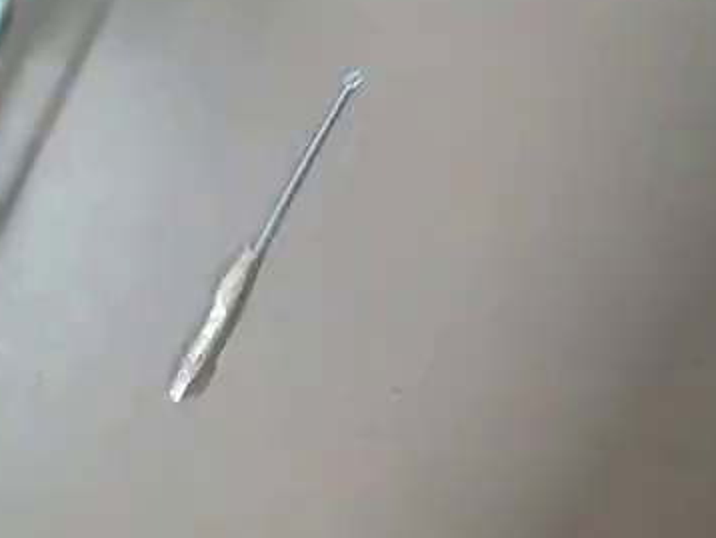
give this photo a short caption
thin metal tool on a plain surface
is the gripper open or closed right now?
i can't tell, since the gripper's jaws aren't clearly visible in this photo.
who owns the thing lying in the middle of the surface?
there's no way to tell who owns it from the photo.
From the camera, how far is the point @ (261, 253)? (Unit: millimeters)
Approximately 416 mm.
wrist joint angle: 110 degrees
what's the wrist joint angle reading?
the wrist joint angle reads 110 degrees.
